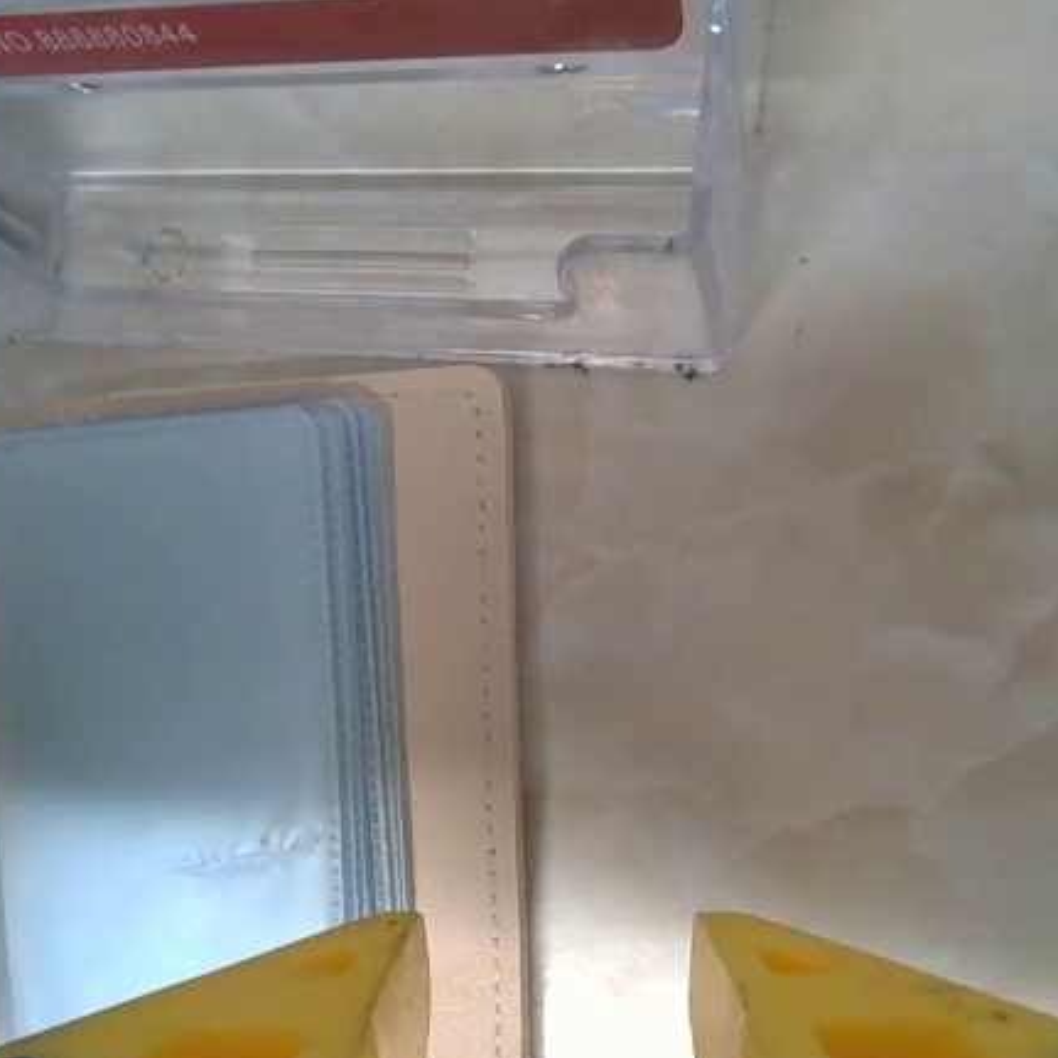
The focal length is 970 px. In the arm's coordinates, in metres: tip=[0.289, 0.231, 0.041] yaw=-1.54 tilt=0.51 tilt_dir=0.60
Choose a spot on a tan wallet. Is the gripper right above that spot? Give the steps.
Tan wallet: pixel (474, 735)
Where the gripper would land: (631, 862)
Offset right in the picture ≈ -0.021 m
Offset up in the picture ≈ 0.016 m
Picture right, in the arm's axes = (cos(yaw), sin(yaw)) = (cos(-1.54), sin(-1.54)) = (0.031, -1.000)
Picture up, in the arm's axes = (-sin(yaw), cos(yaw)) = (1.000, 0.031)
Move = offset right × picture right + offset up × picture up = -0.021 × (0.031, -1.000) + 0.016 × (1.000, 0.031) = (0.015, 0.021) m
Goal = tip + move = (0.289, 0.231) + (0.015, 0.021) = (0.304, 0.252) m
Distance to move = √(0.015² + 0.021²) = 0.026 m
Lined up (within 0.02 m)? 0.026 ≥ 0.02, so no
